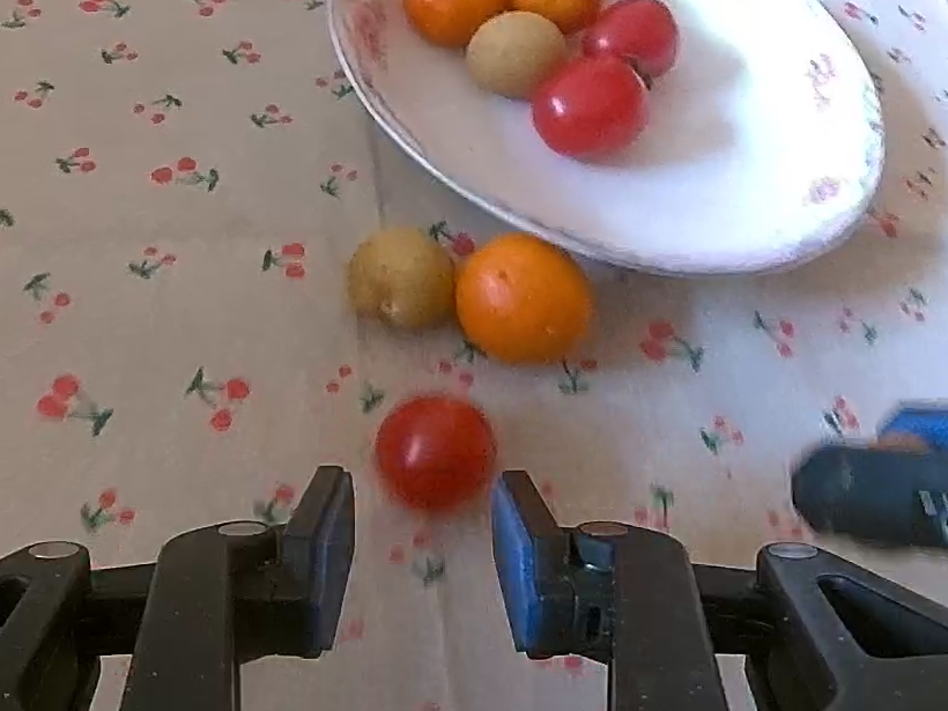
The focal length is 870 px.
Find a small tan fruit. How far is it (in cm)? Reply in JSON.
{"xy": [402, 279], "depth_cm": 21.2}
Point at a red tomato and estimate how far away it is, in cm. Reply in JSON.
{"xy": [434, 446], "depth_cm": 19.0}
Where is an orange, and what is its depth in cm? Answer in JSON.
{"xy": [524, 295], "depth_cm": 20.5}
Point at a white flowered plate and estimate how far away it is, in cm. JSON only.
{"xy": [755, 164], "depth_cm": 27.1}
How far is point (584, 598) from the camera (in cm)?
9.8
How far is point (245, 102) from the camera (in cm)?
26.1
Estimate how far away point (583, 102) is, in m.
0.244
